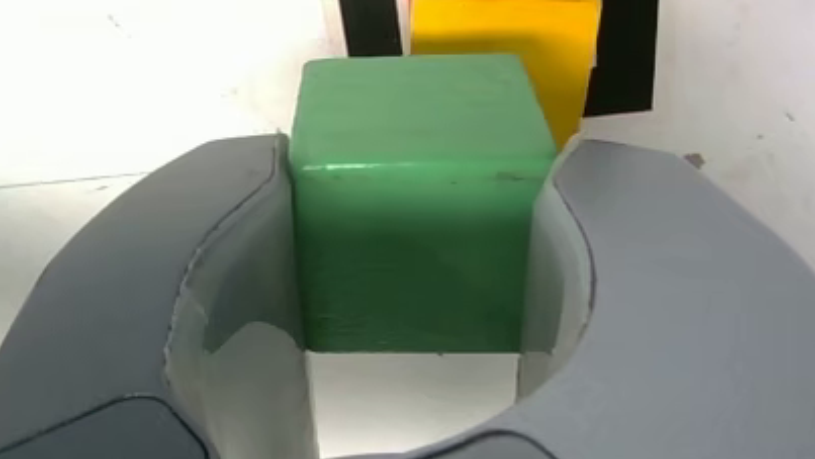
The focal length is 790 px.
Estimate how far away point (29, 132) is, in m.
0.297
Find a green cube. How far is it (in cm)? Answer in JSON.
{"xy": [419, 156], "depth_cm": 11.1}
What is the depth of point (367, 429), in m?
0.370
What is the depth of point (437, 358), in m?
0.339
